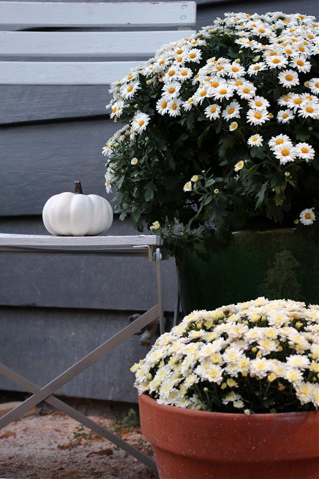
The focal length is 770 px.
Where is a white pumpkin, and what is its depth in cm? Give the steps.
Location: (77, 214)
Endpoints: (42, 214), (112, 214)
Apparent size = 112 - 42 = 70 px
Physical size: about 13.0 cm
Depth = focal length * physical size / apparent size = 770 * 13.0 / 70 = 143.0 cm
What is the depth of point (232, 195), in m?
1.314
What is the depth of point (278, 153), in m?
1.267
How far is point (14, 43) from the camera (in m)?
1.761
